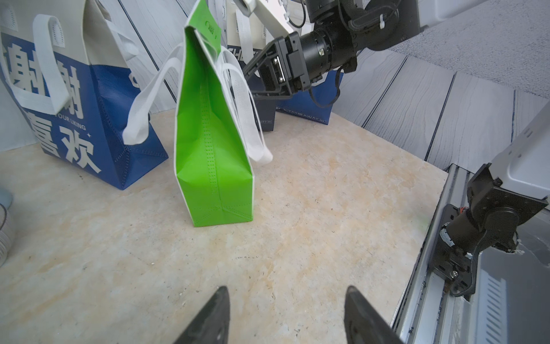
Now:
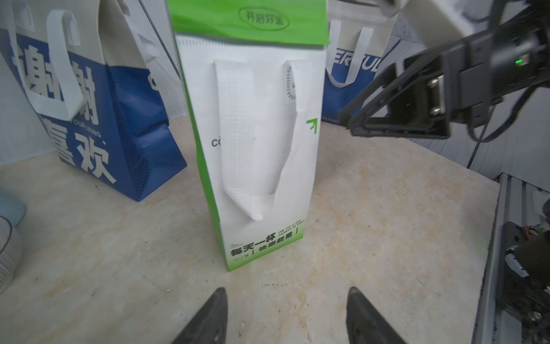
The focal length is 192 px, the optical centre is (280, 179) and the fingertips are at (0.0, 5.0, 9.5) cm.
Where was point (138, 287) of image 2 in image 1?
[125, 262]
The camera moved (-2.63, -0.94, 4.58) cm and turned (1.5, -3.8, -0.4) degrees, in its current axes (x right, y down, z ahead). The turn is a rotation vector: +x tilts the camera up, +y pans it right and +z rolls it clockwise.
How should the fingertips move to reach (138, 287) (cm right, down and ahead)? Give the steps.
Same point in image 1: (125, 262)
Lens distortion: small
With the camera's turn undone = (125, 262) rotated by (-1.5, 3.8, 0.4) degrees = (143, 263)
Parallax in y = 263 - 287 = -24 px
Pixels from centre = 263 - 179 = 84 px
Depth = (focal length · move down - pixels from centre · move ahead) / parallax = (192 · (-0.94) - 84 · 4.58) / (-24) = (-180.48 - 384.72) / (-24) = -565.2 / (-24) = 23.6 cm
Right of the camera ≈ -17.6 cm
Down from the camera ≈ 12.5 cm
Offset = (right, down, depth) - fingertips = (-17.6, 12.5, 23.6) - (0.0, 5.0, 9.5) = (-17.6, 7.5, 14.1) cm
Between the fingers? no
